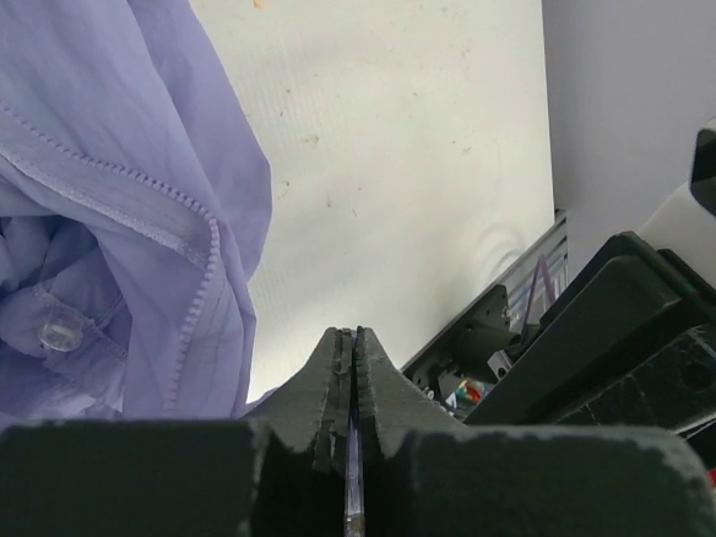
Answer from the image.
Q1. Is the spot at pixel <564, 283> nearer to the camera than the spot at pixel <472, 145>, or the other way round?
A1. The spot at pixel <472, 145>.

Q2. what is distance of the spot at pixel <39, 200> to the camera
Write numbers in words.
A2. Eighteen centimetres.

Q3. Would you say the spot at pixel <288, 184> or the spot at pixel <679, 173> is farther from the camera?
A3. The spot at pixel <679, 173>.

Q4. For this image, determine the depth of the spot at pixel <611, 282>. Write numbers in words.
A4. Fifteen centimetres.

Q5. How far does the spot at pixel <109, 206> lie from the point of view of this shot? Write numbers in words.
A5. Nineteen centimetres.

